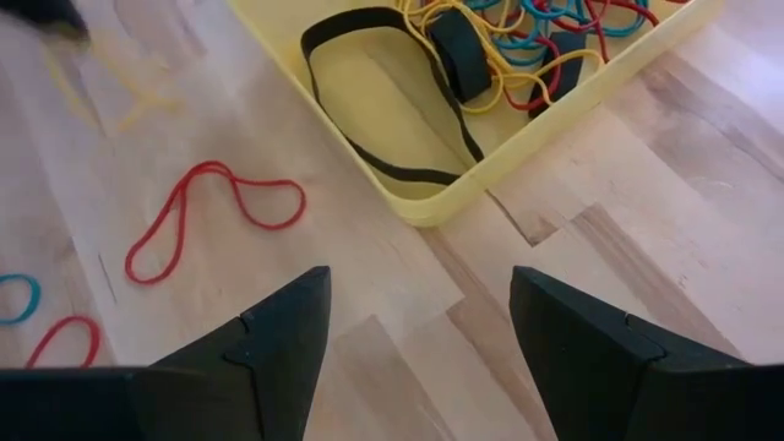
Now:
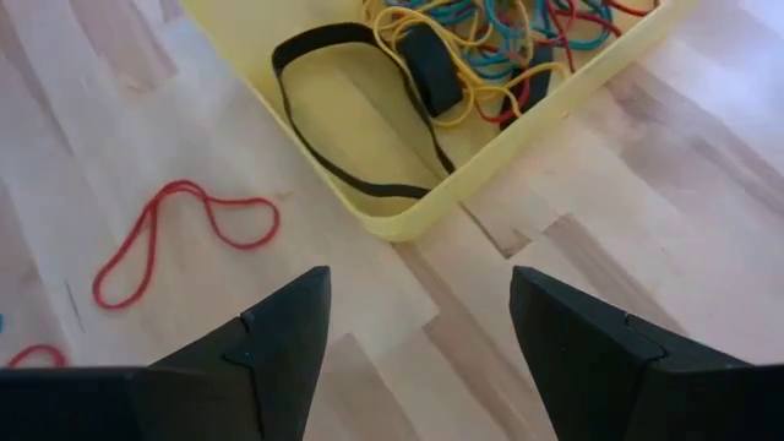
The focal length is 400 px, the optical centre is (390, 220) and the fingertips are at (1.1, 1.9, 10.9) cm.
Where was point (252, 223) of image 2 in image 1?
[279, 205]
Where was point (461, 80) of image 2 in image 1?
[490, 66]
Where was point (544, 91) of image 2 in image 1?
[575, 79]
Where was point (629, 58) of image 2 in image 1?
[663, 47]
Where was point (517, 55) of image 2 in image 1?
[548, 41]
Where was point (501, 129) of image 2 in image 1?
[531, 117]
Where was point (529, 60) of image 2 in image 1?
[561, 47]
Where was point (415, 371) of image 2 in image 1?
[438, 355]
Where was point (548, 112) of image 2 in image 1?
[578, 101]
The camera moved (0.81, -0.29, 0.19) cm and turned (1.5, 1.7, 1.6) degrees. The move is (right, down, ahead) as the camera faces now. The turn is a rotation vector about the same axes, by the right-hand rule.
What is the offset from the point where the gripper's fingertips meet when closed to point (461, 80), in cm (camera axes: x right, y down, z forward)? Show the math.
In image 1: (490, 66)
Lens distortion: small, but the parallax is too slight for a reliable depth
Estimated depth ~ 23.0 cm
Right of the camera = (x - centre x) * depth / focal length = (461 - 390) * 23.0 / 400 = 4.1 cm
Down from the camera = (y - centre y) * depth / focal length = (80 - 220) * 23.0 / 400 = -8.1 cm
Offset = (right, down, depth) - fingertips = (4.1, -8.1, 23.0) - (1.1, 1.9, 10.9) = (3.0, -10.0, 12.1) cm
Is that point where the fingertips would close? no
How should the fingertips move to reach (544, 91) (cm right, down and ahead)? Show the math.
In image 1: (575, 79)
Lens distortion: small, but the parallax is too slight for a reliable depth
Estimated depth ~ 22.0 cm
Right of the camera = (x - centre x) * depth / focal length = (544 - 390) * 22.0 / 400 = 8.5 cm
Down from the camera = (y - centre y) * depth / focal length = (91 - 220) * 22.0 / 400 = -7.1 cm
Offset = (right, down, depth) - fingertips = (8.5, -7.1, 22.0) - (1.1, 1.9, 10.9) = (7.4, -9.0, 11.1) cm
Is that point where the fingertips would close? no
